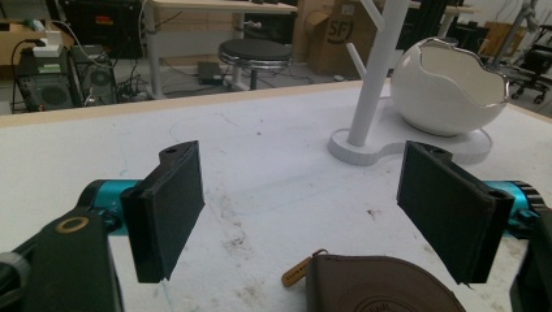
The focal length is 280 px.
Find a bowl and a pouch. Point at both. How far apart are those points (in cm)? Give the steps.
Bowl: at (451, 89), depth ≈ 30.4 cm
Pouch: at (380, 286), depth ≈ 15.1 cm
Gap in the image plane ≈ 19.6 cm
Depth gap = 30.4 - 15.1 = 15.3 cm
Distance = sqrt(gap in the image plane^2 + depth gap^2) = sqrt(19.6^2 + 15.3^2) = 24.9 cm
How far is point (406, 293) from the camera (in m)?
0.150
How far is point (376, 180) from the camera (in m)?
0.285
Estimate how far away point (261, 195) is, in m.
0.243
